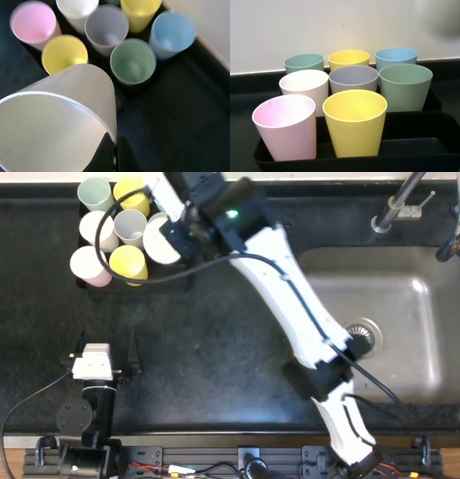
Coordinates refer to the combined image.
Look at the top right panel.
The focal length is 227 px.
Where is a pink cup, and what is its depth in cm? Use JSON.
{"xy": [285, 127], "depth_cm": 24.1}
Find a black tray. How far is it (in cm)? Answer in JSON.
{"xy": [395, 160], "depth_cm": 26.2}
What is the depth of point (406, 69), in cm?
35.4
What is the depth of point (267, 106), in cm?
27.7
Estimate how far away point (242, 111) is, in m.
0.455
